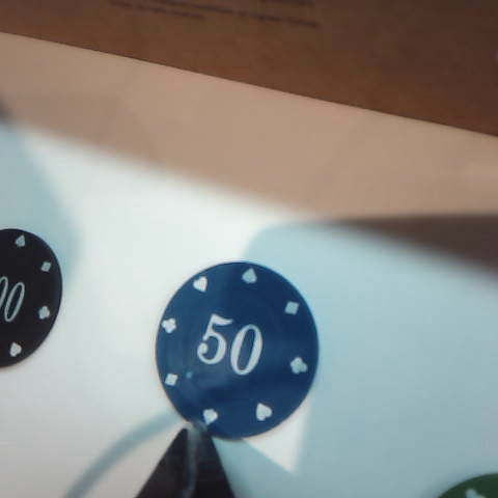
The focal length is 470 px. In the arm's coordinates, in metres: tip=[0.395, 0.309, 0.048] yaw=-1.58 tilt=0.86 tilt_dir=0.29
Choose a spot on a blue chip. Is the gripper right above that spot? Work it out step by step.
Blue chip: at (238, 336)
Spot straight below the gripper: (216, 425)
Error right in the image: about 0.005 m
Error up in the image: about 0.019 m
Image right, in the arm's axes = (cos(yaw), sin(yaw)) = (cos(-1.58), sin(-1.58)) = (-0.009, -1.000)
Image up, in the arm's axes = (-sin(yaw), cos(yaw)) = (1.000, -0.009)
Move = error right * image right + error up * image up = 0.005 * (-0.009, -1.000) + 0.019 * (1.000, -0.009) = (0.019, -0.005) m
New position = tip + move = (0.395, 0.309) + (0.019, -0.005) = (0.414, 0.304) m
Length of the move = sqrt(0.019^2 + (-0.005)^2) = 0.01965 m
Lined up (within 0.02 m)? 0.01965 < 0.02, so yes
